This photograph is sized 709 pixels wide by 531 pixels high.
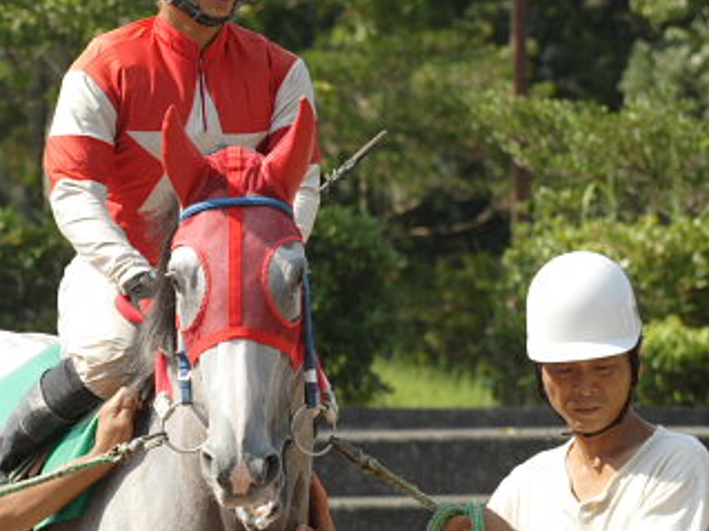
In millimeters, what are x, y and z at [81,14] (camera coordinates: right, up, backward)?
(-2128, 1957, -31665)

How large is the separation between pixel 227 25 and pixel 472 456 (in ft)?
42.2

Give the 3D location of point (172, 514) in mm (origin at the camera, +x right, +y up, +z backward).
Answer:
(-363, -497, -8115)

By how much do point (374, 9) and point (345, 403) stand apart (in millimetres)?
15908

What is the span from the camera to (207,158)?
787 cm

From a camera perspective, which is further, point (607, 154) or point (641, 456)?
point (607, 154)

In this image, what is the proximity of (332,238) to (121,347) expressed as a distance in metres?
19.4

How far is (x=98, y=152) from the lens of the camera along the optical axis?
29.3 feet

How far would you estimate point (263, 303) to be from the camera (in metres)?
7.38

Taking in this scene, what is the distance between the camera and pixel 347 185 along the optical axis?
152ft

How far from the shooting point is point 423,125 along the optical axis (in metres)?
39.0

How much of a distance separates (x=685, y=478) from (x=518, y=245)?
2330 cm

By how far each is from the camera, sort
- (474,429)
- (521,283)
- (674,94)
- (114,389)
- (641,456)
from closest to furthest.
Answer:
(641,456) < (114,389) < (474,429) < (521,283) < (674,94)

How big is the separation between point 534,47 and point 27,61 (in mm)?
17656

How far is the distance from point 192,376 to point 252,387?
0.44m

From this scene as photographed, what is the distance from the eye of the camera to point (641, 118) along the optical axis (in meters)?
33.7

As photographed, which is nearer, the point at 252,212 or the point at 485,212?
the point at 252,212

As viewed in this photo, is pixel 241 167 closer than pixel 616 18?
Yes

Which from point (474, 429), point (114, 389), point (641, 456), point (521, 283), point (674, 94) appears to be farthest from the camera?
point (674, 94)

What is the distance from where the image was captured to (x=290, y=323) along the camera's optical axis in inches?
292

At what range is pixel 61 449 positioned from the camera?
907 cm

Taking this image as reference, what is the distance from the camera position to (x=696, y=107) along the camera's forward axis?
44475 mm

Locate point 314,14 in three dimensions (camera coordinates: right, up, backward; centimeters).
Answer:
(-47, 294, -4762)
